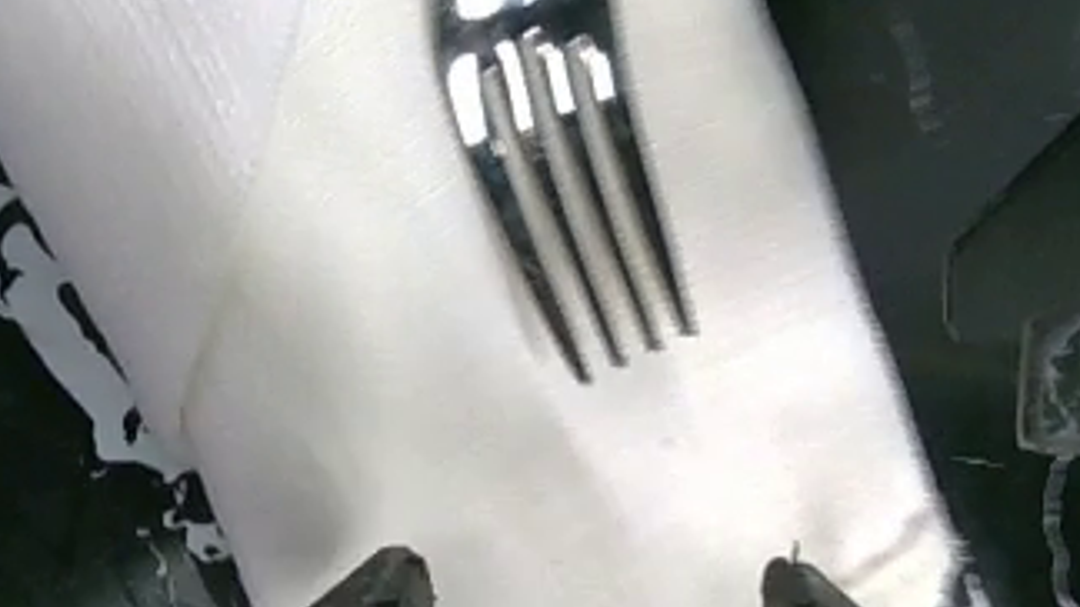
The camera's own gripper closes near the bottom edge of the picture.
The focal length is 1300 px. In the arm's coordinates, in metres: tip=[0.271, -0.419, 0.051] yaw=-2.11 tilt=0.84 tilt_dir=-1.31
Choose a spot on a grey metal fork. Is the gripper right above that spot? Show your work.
Grey metal fork: pixel (531, 71)
Where the gripper would land: (520, 541)
Gap right in the image ≈ 0.003 m
Gap up in the image ≈ 0.057 m
Image right, in the arm's axes = (cos(yaw), sin(yaw)) = (cos(-2.11), sin(-2.11)) = (-0.513, -0.858)
Image up, in the arm's axes = (-sin(yaw), cos(yaw)) = (0.858, -0.513)
Move = gap right · image right + gap up · image up = 0.003 · (-0.513, -0.858) + 0.057 · (0.858, -0.513) = (0.047, -0.032) m
New position = tip + move = (0.271, -0.419) + (0.047, -0.032) = (0.318, -0.451) m
Distance to move = √(0.047² + (-0.032)²) = 0.057 m
Lined up (within 0.02 m)? 0.057 ≥ 0.02, so no
